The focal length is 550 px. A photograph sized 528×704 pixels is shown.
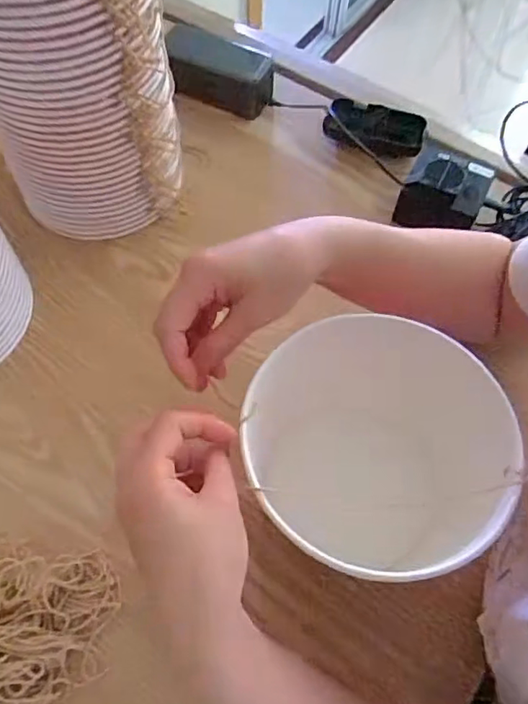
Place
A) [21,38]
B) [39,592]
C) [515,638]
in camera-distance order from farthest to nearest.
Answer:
[21,38]
[39,592]
[515,638]

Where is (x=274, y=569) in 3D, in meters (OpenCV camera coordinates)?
(0.005, 0.116, 0.293)

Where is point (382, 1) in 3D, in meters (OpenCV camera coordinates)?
(0.433, -1.277, 2.064)

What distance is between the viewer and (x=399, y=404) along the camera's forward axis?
0.419 metres

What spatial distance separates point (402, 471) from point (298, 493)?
0.081 metres

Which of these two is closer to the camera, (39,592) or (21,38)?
(39,592)

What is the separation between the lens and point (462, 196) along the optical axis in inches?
21.19

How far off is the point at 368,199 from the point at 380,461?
0.300 m

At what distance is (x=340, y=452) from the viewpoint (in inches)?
16.32

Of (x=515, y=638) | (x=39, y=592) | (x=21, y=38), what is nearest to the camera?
(x=515, y=638)

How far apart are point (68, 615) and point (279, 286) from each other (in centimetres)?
26.5

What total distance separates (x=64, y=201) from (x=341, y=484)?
0.387 metres

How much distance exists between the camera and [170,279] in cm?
54.0

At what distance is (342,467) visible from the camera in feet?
1.360

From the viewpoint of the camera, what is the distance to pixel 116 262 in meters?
0.539

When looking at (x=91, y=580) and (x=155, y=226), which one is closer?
(x=91, y=580)

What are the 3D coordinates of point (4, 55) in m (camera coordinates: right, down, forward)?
(-0.203, -0.232, 0.435)

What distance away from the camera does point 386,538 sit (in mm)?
407

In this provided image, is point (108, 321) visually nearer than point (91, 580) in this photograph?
No

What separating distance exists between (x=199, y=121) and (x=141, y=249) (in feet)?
0.597

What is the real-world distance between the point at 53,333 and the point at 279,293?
0.265 m

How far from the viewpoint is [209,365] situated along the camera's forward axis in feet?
1.150

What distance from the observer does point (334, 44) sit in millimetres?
1972
